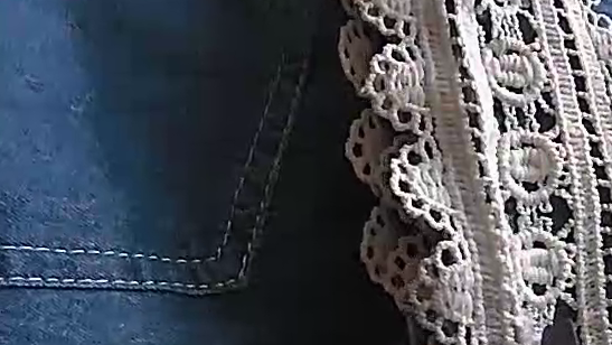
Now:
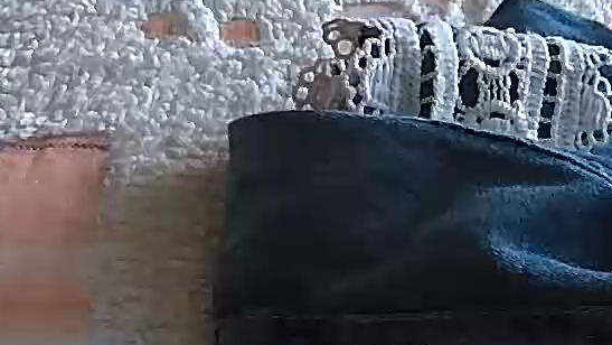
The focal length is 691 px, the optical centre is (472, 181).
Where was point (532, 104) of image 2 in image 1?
out of view
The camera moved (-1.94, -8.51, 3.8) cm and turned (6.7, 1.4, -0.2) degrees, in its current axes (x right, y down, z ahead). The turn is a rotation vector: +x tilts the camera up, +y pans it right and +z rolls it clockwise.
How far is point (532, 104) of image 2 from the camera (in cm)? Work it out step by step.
Match in image 1: out of view, so can't triangulate
Depth: about 14.7 cm
